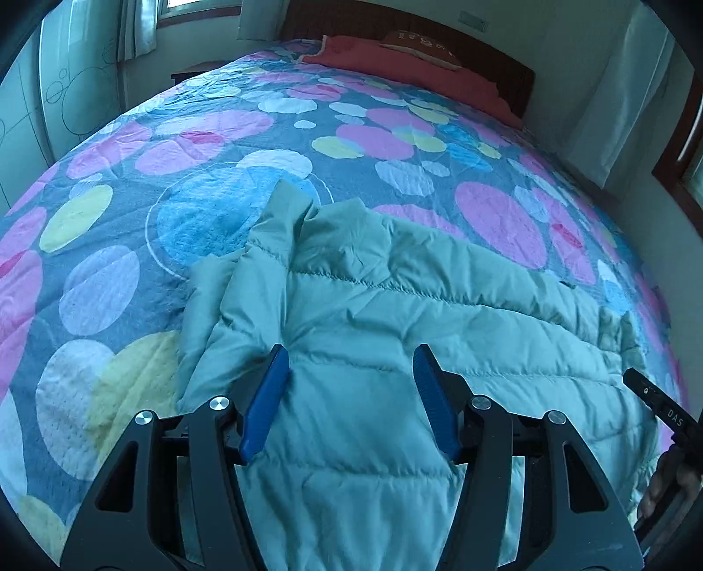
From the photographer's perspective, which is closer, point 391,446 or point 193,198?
point 391,446

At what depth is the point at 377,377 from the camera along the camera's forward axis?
0.402 ft

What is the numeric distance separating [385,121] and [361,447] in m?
0.50

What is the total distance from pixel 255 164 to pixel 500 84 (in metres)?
1.61

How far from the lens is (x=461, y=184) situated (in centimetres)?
33.8

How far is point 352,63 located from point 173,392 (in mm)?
1172

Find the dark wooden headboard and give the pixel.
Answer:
(505, 66)

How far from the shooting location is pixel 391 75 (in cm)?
82.3

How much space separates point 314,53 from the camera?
0.90 metres

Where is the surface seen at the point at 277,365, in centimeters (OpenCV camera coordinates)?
(-2.9, 3.2, 10.1)

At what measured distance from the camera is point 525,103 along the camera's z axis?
1120 mm

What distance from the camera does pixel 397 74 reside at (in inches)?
32.45

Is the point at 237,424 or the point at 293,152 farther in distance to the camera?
the point at 293,152

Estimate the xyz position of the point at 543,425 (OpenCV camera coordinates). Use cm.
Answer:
(5.8, 4.3, 5.9)

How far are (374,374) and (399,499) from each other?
6.4 centimetres

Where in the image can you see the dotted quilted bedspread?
(110, 198)

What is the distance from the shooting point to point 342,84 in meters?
0.59

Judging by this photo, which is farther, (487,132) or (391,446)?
(487,132)

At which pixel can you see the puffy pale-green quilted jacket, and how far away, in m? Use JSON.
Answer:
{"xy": [396, 308], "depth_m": 0.142}

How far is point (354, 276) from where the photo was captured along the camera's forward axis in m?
0.15
